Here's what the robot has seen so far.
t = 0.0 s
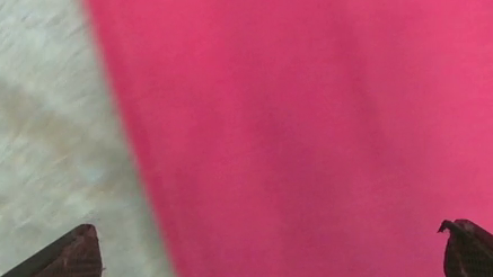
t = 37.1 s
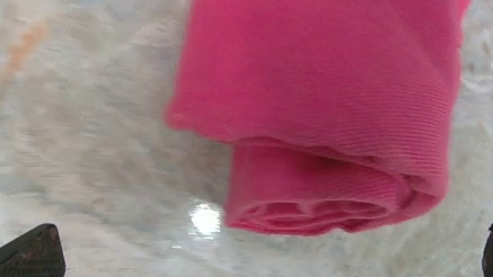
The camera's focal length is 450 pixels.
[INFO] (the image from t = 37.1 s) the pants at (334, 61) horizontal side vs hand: right
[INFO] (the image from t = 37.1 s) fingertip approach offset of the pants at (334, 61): 6.4 cm
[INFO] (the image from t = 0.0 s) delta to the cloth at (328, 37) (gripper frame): 2.7 cm right / 0.2 cm up / 12.6 cm forward
